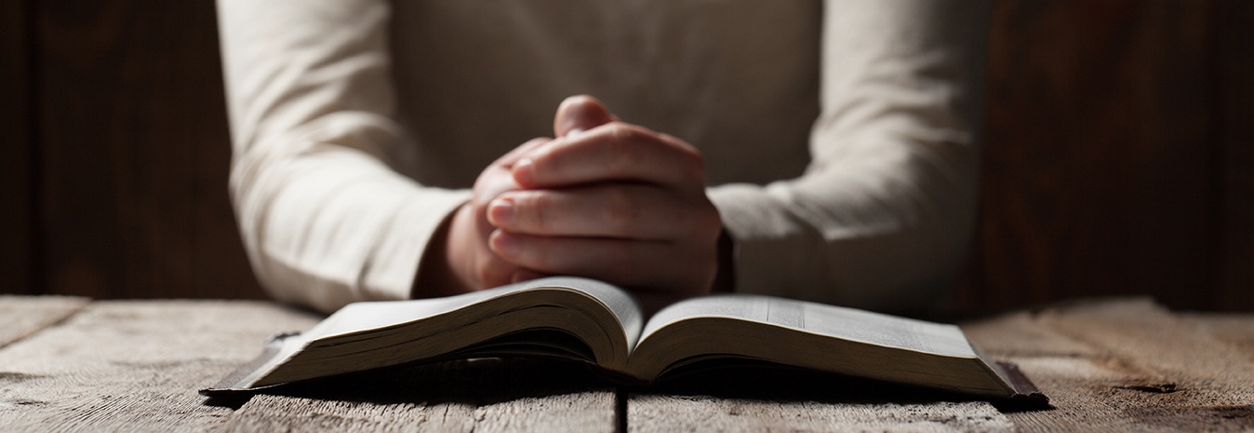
What depth would a depth sensor at the camera report for the open book?
A) 91.0 cm B) 42.0 cm
=> B) 42.0 cm
